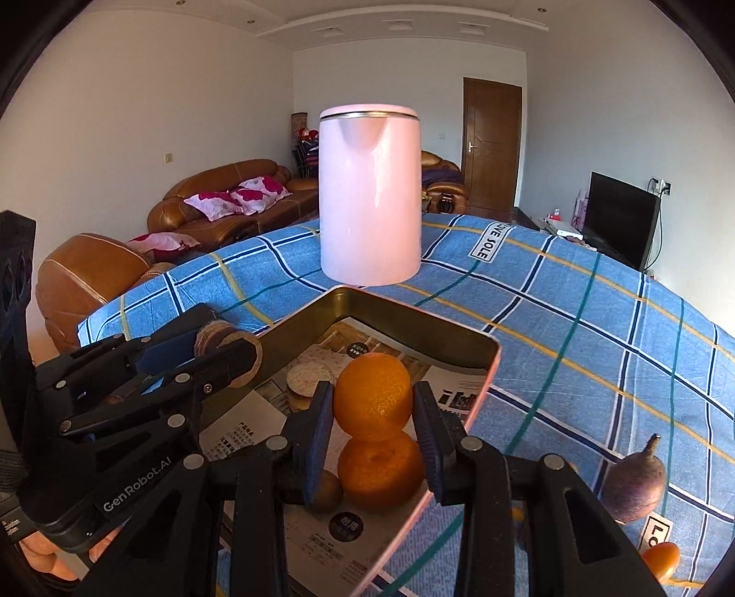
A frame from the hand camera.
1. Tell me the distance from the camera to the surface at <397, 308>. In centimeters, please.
23.4 centimeters
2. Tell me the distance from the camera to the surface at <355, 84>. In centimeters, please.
314.9 centimeters
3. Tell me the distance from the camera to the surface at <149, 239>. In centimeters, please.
106.4 centimeters
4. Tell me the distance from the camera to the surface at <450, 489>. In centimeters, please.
6.2 centimeters
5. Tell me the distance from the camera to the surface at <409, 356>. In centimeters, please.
23.9 centimeters
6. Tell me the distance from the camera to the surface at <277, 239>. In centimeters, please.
40.2 centimeters
